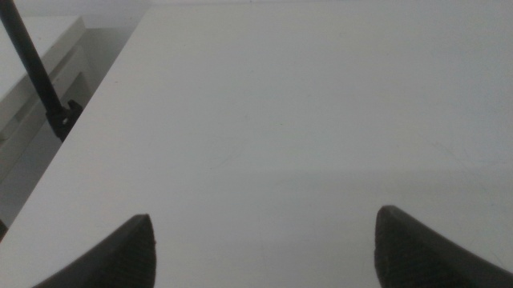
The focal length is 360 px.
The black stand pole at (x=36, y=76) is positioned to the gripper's left.
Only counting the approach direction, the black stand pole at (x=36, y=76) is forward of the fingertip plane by 30.4 cm.
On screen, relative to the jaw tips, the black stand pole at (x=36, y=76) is higher.
